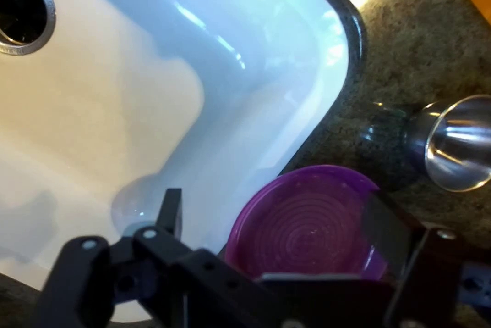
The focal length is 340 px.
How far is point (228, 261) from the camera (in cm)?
35.7
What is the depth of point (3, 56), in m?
0.473
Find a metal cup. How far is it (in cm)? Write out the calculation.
Pixel: (450, 139)
Edge pixels: (451, 100), (451, 191)
Apparent size = 191 - 100 = 91 px
Actual size: about 9.2 cm
Depth = focal length * actual size / apparent size = 340 * 9.2 / 91 = 34.4 cm
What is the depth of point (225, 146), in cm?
50.7
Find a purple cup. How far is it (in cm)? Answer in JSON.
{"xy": [296, 234], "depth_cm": 36.5}
